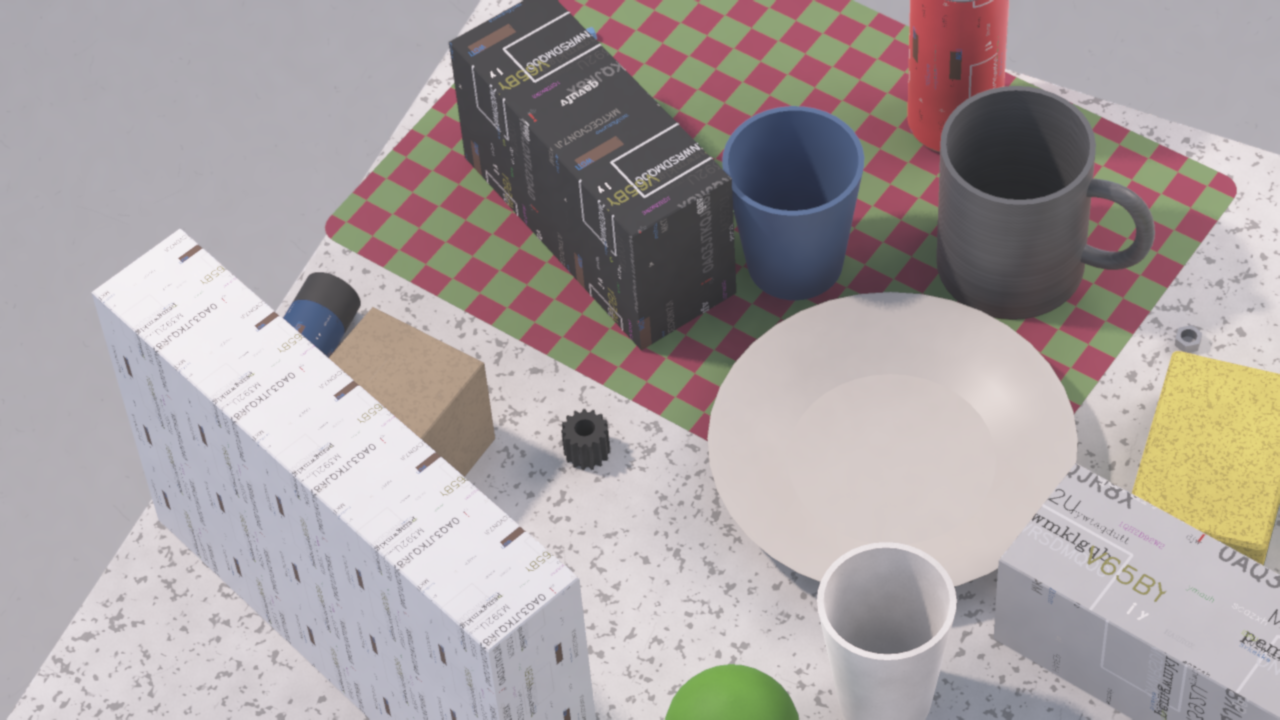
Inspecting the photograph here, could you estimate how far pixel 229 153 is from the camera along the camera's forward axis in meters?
3.150

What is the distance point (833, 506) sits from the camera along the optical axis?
1753 millimetres

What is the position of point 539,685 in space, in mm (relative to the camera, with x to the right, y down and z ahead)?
(-46, 148, 1542)

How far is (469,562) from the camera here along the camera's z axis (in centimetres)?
151.4

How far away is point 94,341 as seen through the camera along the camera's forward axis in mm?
3027

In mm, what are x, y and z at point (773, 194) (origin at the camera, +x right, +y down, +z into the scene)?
(73, -90, 1845)

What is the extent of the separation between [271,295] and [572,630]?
1555 millimetres

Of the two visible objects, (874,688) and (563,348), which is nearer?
(874,688)

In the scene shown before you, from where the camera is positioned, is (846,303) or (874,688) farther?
(846,303)

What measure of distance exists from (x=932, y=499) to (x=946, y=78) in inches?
9.48

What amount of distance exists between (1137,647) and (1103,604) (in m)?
0.026

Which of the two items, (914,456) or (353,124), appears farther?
(353,124)

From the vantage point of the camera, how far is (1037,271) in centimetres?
179.1

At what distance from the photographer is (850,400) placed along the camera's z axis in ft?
5.880

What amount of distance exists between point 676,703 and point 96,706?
0.301m

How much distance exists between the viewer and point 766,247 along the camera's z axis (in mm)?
1797

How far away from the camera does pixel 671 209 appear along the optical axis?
5.749 feet
